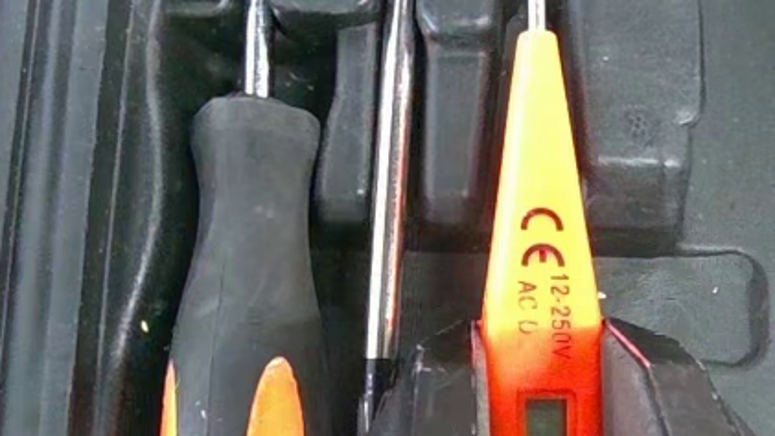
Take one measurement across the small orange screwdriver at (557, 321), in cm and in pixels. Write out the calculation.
Real span: about 1.5 cm
Opposite edges: (481, 323), (600, 321)
Apparent span = sqrt((600 - 481)^2 + (323 - 321)^2) = 119 px
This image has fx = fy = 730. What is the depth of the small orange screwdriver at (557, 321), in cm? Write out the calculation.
Distance = focal length * real span / apparent span = 730 * 1.5 / 119 = 9.2 cm
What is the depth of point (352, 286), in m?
0.112
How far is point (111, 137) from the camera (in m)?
0.099
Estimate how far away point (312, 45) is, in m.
0.111
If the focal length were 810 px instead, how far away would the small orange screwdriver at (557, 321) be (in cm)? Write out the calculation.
Distance = focal length * real span / apparent span = 810 * 1.5 / 119 = 10.2 cm
